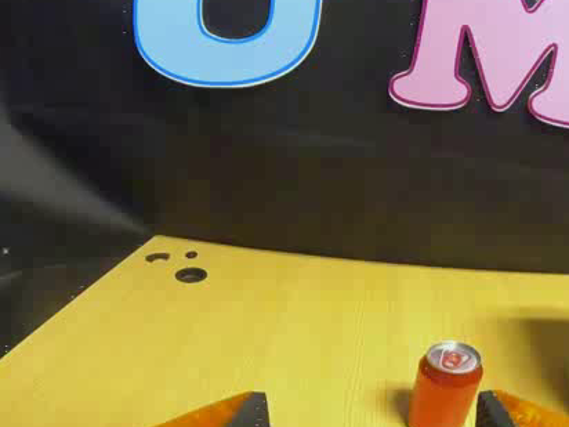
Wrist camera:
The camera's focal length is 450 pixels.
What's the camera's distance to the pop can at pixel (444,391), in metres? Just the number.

0.349

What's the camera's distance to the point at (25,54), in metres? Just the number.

0.687

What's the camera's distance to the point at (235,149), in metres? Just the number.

0.710

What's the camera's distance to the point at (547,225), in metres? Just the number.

0.630

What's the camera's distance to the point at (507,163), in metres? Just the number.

0.607

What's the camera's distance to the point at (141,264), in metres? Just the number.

0.752

